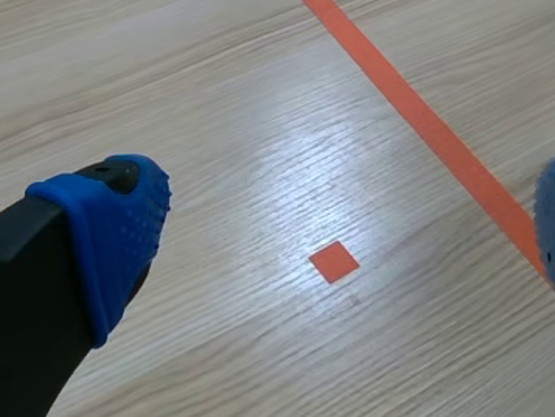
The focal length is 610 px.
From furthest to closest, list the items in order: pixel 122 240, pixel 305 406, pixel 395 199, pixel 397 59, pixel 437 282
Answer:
pixel 397 59
pixel 395 199
pixel 437 282
pixel 305 406
pixel 122 240

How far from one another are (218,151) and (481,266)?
0.164 meters

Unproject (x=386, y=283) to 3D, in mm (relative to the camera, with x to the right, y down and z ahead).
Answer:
(57, 39, 322)

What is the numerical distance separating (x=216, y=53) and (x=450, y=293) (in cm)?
21.8

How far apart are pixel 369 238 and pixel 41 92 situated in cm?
23.1

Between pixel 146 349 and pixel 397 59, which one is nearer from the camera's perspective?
pixel 146 349

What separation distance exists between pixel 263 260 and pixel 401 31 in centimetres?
19.8

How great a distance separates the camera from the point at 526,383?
0.293m

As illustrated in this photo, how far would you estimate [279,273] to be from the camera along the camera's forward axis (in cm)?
32.7

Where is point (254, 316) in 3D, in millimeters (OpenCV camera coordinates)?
(-11, 54, 315)

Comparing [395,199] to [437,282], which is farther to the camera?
[395,199]

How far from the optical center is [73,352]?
10.1cm

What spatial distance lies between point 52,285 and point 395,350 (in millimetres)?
237

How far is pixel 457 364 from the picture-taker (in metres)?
0.299

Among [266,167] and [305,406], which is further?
[266,167]

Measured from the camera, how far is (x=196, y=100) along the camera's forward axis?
15.32 inches

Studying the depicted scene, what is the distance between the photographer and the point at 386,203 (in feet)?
1.136

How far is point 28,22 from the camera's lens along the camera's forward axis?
430mm

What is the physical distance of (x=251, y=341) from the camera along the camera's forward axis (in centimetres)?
30.9

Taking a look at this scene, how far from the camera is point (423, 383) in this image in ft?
0.968

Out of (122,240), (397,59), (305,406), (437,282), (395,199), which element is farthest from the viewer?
(397,59)

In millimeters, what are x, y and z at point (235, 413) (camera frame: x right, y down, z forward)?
(-19, 94, 292)

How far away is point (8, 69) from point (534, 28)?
0.363m
